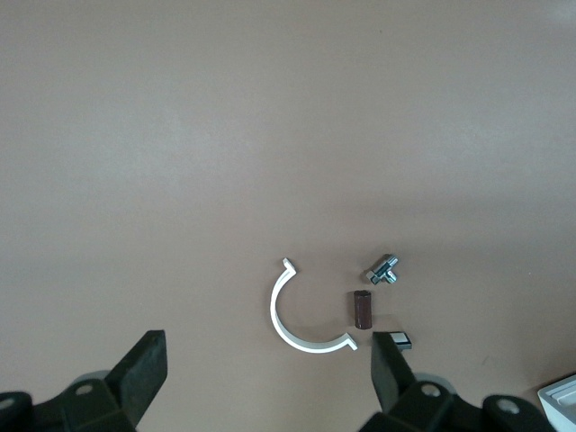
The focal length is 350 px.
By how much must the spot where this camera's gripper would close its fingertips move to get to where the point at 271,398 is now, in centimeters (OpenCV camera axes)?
(-2.5, 26.6, 47.4)

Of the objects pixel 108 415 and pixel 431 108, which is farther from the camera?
pixel 431 108

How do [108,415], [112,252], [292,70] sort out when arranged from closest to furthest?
[108,415], [292,70], [112,252]

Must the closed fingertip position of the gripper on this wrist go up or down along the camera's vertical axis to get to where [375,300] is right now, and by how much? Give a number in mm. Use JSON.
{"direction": "down", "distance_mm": 80}

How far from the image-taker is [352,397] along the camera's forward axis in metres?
0.639

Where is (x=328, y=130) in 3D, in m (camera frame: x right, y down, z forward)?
(0.063, -0.147, 0.577)

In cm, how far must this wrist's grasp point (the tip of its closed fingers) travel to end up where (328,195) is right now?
44.5

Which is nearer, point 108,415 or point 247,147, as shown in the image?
point 108,415

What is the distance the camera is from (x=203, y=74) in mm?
564

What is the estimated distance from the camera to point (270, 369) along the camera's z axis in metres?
0.631

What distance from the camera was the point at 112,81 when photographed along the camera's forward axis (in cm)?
56.3

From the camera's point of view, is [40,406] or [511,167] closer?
[40,406]

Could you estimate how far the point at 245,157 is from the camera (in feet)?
1.908

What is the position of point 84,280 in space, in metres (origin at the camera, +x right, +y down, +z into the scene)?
(-0.362, 0.106, 0.606)

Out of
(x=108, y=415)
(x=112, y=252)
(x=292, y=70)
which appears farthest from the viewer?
(x=112, y=252)

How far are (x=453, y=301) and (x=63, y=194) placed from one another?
27.60 inches

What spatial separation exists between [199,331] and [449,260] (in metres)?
0.459

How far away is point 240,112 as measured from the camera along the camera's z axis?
1.876 feet

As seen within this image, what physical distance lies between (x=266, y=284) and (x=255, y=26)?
427mm

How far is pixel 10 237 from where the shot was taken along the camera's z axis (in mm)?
595

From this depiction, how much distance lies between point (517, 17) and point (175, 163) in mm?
604

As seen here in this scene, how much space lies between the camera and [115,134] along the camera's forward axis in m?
0.574

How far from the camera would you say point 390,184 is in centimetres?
59.0

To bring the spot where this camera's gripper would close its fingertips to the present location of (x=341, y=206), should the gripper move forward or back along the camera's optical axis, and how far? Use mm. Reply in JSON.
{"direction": "forward", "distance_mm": 430}

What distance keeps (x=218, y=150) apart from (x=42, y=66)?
0.311 metres

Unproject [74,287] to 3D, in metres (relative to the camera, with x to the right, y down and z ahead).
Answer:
(-0.380, 0.119, 0.608)

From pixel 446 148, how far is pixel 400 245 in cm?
18.1
